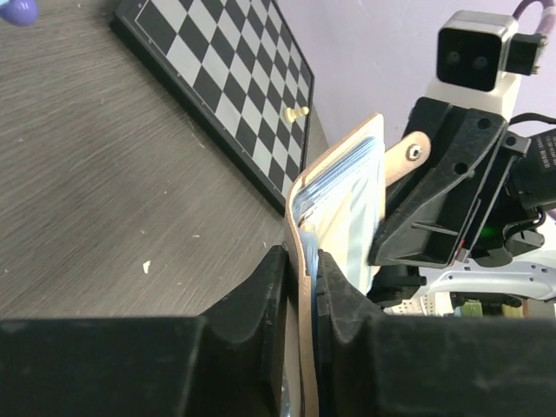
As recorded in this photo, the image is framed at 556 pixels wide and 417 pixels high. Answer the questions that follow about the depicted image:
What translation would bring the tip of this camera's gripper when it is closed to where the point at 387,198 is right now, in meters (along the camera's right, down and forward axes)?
(0.055, -0.024, 0.060)

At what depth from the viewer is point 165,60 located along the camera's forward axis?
1.084 ft

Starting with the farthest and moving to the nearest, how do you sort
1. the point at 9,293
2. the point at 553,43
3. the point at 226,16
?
the point at 553,43 > the point at 226,16 > the point at 9,293

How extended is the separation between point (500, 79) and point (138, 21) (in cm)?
27.9

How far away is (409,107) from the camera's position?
2.278 ft

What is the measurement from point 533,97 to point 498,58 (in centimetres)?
52.8

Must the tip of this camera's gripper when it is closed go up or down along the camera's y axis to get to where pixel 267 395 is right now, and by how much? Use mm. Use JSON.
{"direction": "down", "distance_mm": 17}

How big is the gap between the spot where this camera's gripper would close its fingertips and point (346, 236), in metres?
0.030

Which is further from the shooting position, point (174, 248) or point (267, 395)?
point (174, 248)

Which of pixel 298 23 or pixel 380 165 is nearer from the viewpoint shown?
pixel 380 165

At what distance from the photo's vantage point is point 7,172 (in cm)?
22.6

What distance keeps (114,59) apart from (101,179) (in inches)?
4.06

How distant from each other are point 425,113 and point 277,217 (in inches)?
11.53

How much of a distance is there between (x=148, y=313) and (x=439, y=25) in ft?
2.044

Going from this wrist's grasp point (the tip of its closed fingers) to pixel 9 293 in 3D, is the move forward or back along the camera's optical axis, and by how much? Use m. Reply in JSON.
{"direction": "forward", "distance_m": 0.066}

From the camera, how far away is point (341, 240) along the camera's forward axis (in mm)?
166

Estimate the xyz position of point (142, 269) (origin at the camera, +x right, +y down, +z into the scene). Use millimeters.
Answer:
(-104, 47, 296)

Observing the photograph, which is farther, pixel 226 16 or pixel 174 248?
pixel 226 16

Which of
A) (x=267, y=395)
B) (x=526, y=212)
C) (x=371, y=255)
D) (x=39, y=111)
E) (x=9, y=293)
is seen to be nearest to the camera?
(x=267, y=395)

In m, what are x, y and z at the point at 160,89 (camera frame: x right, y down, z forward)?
(-0.107, -0.109, 0.351)

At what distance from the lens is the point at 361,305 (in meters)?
0.086

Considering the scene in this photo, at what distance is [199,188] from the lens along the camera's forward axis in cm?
37.5

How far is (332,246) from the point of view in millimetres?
161

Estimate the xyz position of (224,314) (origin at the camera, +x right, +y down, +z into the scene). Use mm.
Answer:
(-11, 23, 82)

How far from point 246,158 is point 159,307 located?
18.7cm

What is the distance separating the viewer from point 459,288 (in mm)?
490

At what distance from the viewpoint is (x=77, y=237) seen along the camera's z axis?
0.256 m
